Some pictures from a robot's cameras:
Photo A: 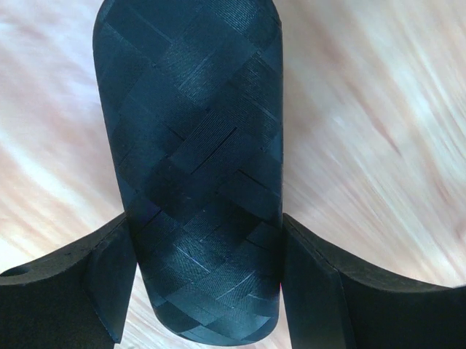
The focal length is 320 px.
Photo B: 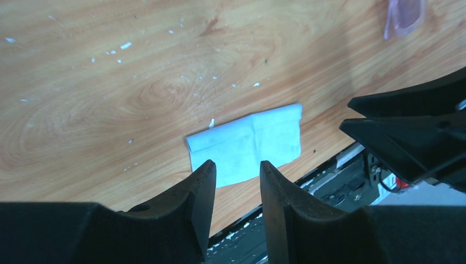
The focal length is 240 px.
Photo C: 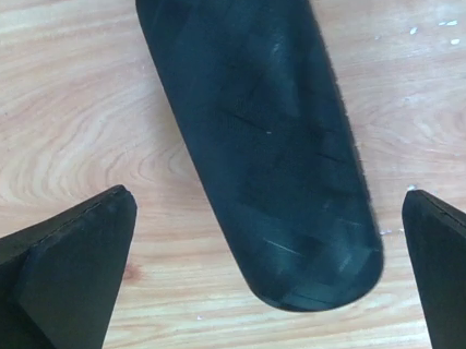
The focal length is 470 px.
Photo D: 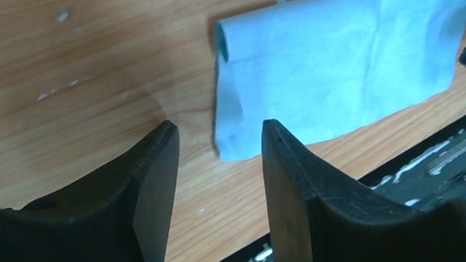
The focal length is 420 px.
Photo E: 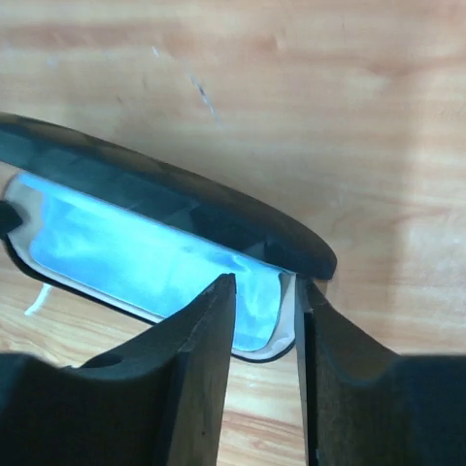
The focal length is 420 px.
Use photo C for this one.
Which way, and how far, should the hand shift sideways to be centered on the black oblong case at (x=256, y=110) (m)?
0.004 m to the left
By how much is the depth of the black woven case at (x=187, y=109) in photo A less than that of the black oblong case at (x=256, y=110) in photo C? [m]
0.075 m
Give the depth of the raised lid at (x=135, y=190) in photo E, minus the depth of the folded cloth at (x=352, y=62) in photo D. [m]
-0.035 m
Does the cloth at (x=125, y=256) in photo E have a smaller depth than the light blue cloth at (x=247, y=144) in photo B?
yes
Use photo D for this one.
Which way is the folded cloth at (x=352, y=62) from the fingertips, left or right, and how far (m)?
0.057 m to the right
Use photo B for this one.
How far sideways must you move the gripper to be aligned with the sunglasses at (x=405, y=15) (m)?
0.218 m to the right
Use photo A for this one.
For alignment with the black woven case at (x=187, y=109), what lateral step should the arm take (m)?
0.006 m to the left
